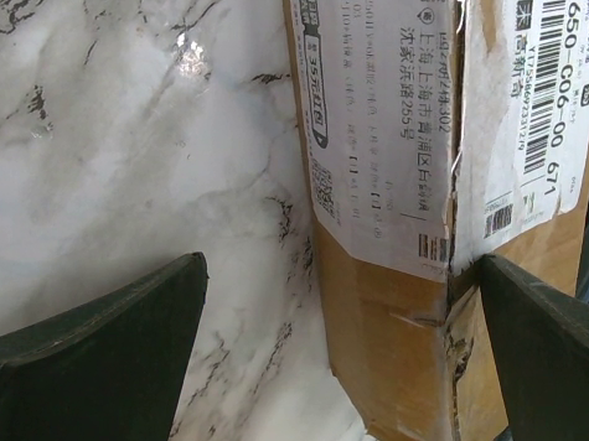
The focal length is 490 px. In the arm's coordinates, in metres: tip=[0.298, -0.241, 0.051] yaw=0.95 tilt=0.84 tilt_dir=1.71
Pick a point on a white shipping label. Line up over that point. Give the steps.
White shipping label: pixel (372, 48)
Going straight down, the gripper lands at: (278, 229)
Error right in the image ~ 0.001 m
Error up in the image ~ 0.064 m
Image right, in the arm's axes = (cos(yaw), sin(yaw)) = (cos(0.95), sin(0.95)) = (0.582, 0.813)
Image up, in the arm's axes = (-sin(yaw), cos(yaw)) = (-0.813, 0.582)
Move = error right * image right + error up * image up = 0.001 * (0.582, 0.813) + 0.064 * (-0.813, 0.582) = (-0.051, 0.038) m
Target = tip + move = (0.298, -0.241) + (-0.051, 0.038) = (0.247, -0.203) m
Distance to move = sqrt((-0.051)**2 + 0.038**2) = 0.064 m
Lined up before moving (within 0.02 m)? 0.064 >= 0.02, so no
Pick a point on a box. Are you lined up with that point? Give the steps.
Box: pixel (451, 24)
Going straight down, the gripper lands at: (278, 229)
Error right in the image ~ 0.005 m
Error up in the image ~ 0.069 m
Image right, in the arm's axes = (cos(yaw), sin(yaw)) = (cos(0.95), sin(0.95)) = (0.582, 0.813)
Image up, in the arm's axes = (-sin(yaw), cos(yaw)) = (-0.813, 0.582)
Move = error right * image right + error up * image up = 0.005 * (0.582, 0.813) + 0.069 * (-0.813, 0.582) = (-0.053, 0.044) m
Target = tip + move = (0.298, -0.241) + (-0.053, 0.044) = (0.245, -0.197) m
Distance to move = sqrt((-0.053)**2 + 0.044**2) = 0.069 m
Lined up (within 0.02 m)? 0.069 >= 0.02, so no
